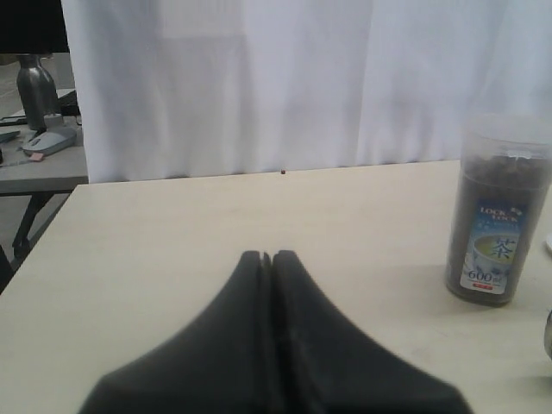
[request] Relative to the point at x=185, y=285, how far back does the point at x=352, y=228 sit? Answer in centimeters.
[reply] 9.1 centimetres
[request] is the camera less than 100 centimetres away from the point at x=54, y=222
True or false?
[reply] True
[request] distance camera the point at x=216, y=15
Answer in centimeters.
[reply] 57.5 centimetres
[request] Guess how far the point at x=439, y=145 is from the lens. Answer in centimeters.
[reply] 71.2 centimetres
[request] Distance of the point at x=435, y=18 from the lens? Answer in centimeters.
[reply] 62.0 centimetres
